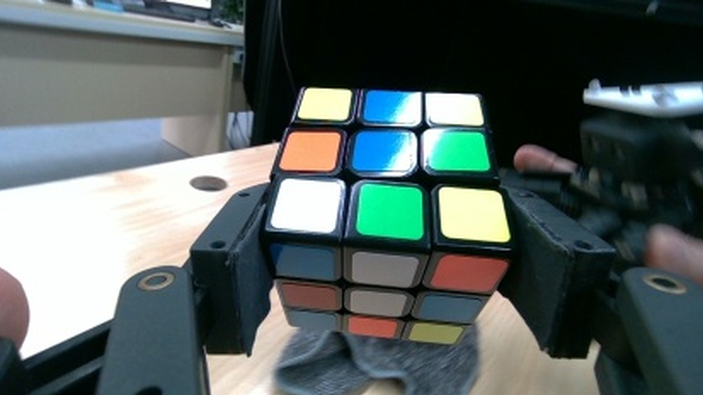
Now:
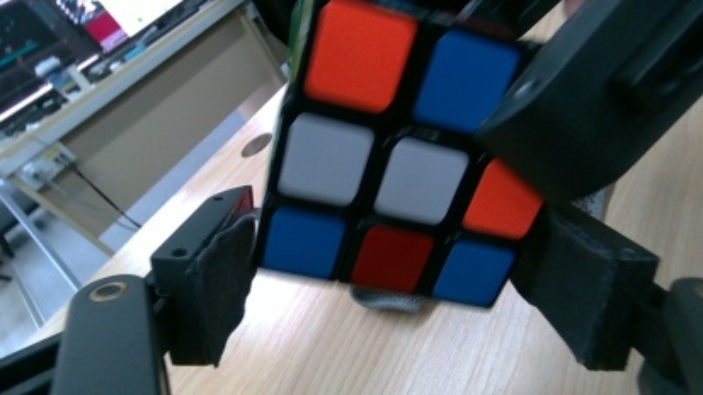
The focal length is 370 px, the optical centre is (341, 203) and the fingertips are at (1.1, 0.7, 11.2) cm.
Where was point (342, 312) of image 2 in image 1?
[252, 381]
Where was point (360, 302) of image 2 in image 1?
[276, 378]
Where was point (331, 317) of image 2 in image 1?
[238, 382]
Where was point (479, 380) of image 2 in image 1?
out of view
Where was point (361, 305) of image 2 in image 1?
[275, 382]
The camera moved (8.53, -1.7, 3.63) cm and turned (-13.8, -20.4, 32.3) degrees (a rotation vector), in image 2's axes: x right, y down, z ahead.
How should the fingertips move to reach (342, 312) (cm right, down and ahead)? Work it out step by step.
Same point in image 1: (252, 381)
Lens distortion: small
Corrected for the turn = (252, 381) rotated by (13.8, 20.4, -32.3) degrees = (460, 270)
Disparity in x = 460 − 342 = 118 px
Pixels from centre = 460 − 341 = 119 px
Depth = (focal length × move right − pixels from centre × move ahead) / disparity = (370 × 8.53 − 119 × 3.63) / 118 = (3156.1 − 431.97) / 118 = 2724.13 / 118 = 23.1 cm
Right of the camera = (x − centre x) × depth / focal length = (342 − 341) × 23.1 / 370 = 0.1 cm
Down from the camera = (y − centre y) × depth / focal length = (312 − 203) × 23.1 / 370 = 6.8 cm
From the fingertips = (right, down, depth) − fingertips = (0.1, 6.8, 23.1) − (1.1, 0.7, 11.2) = (-1.0, 6.1, 11.9) cm
Between the fingers? no
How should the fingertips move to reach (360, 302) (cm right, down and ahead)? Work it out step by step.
Same point in image 1: (276, 378)
Lens distortion: small
Corrected for the turn = (276, 378) rotated by (13.8, 20.4, -32.3) degrees = (479, 258)
Disparity in x = 479 − 360 = 119 px
Pixels from centre = 479 − 341 = 138 px
Depth = (focal length × move right − pixels from centre × move ahead) / disparity = (370 × 8.53 − 138 × 3.63) / 119 = (3156.1 − 500.94) / 119 = 2655.16 / 119 = 22.3 cm
Right of the camera = (x − centre x) × depth / focal length = (360 − 341) × 22.3 / 370 = 1.1 cm
Down from the camera = (y − centre y) × depth / focal length = (302 − 203) × 22.3 / 370 = 6.0 cm
From the fingertips = (right, down, depth) − fingertips = (1.1, 6.0, 22.3) − (1.1, 0.7, 11.2) = (0.0, 5.3, 11.1) cm
Between the fingers? no
